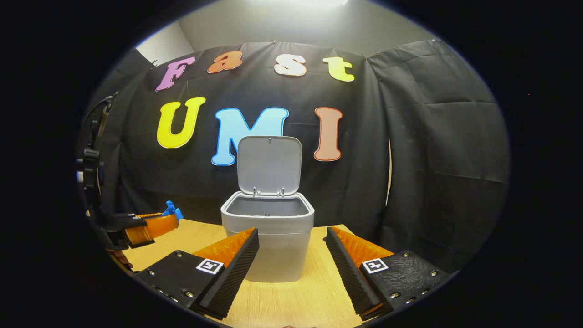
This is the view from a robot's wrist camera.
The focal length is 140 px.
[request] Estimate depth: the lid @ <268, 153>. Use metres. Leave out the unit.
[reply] 0.413
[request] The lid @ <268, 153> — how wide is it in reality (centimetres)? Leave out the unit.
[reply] 19.3
